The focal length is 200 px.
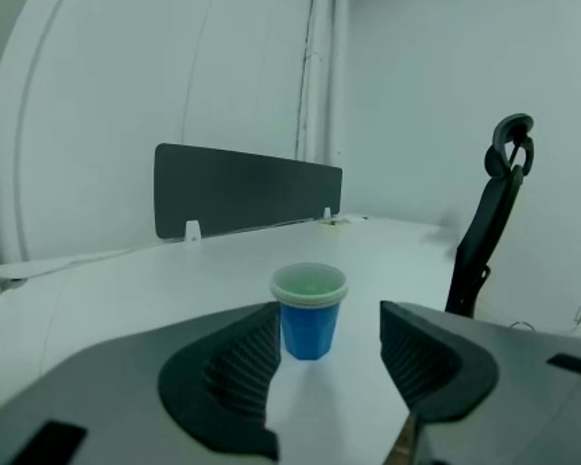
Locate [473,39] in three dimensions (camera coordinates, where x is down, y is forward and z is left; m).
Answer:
(-0.970, 0.479, -0.873)

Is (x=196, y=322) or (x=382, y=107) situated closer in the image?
(x=196, y=322)

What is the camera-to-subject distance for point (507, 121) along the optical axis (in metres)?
0.258

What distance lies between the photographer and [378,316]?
0.247m

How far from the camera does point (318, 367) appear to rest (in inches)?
7.05

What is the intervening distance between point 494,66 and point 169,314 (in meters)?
1.435

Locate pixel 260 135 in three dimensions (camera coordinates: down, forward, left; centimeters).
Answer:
(-37.6, 75.5, 12.7)

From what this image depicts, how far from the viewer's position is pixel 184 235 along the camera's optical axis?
0.534 m

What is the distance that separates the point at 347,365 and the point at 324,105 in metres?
1.107

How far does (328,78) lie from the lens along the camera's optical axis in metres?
0.903

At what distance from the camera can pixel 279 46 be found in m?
0.685

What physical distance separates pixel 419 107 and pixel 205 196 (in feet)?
3.396

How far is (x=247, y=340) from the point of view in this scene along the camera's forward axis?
0.079 m

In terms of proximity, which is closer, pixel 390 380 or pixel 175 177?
pixel 390 380

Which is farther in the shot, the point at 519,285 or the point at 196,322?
the point at 519,285

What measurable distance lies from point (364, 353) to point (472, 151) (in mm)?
1018

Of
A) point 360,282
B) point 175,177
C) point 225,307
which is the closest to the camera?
point 225,307

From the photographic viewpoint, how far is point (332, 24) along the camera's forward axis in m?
0.825

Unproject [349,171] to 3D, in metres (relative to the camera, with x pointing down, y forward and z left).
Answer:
(-0.339, 1.067, -0.325)

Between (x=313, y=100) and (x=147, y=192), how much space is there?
73.3cm

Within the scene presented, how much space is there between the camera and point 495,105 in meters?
0.529

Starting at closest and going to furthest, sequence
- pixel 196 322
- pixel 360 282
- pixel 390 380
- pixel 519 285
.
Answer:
pixel 196 322 < pixel 390 380 < pixel 360 282 < pixel 519 285

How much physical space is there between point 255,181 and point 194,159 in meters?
0.197
